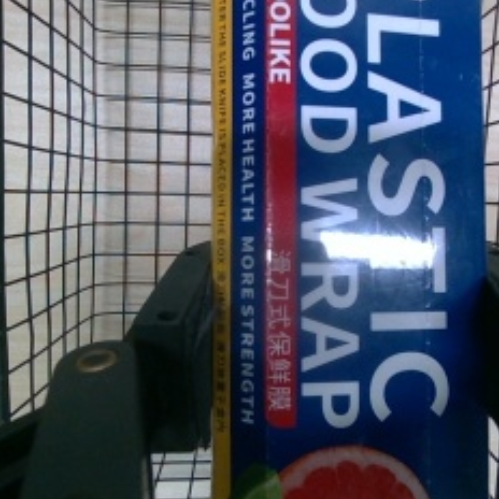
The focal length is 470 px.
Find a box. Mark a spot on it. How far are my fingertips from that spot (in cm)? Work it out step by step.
Where the fingertips would meet: pixel (334, 276), depth ~ 11.4 cm
Box: pixel (349, 422), depth ~ 7.7 cm
Forward = object depth - fingertip depth = 7.7 - 11.4 = -3.7 cm
Right of the fingertips ~ -0.1 cm
Down from the fingertips ~ 2.2 cm
Distance = sqrt(forward**2 + right**2 + down**2) = sqrt((-3.7)**2 + (-0.1)**2 + 2.2**2) = 4.3 cm
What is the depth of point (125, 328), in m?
0.204
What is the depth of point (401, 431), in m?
0.078
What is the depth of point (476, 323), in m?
0.083
